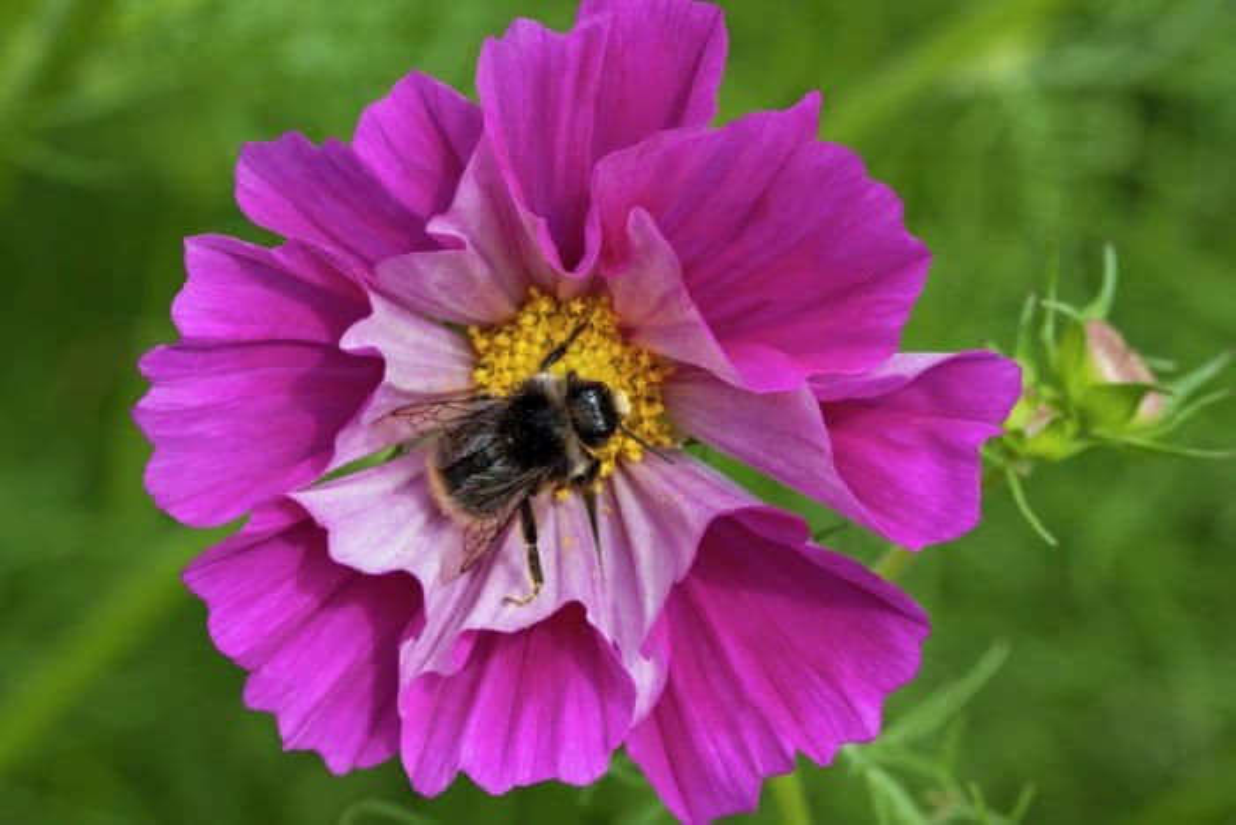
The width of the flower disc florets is 1.6cm.
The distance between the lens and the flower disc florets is 17.5cm.
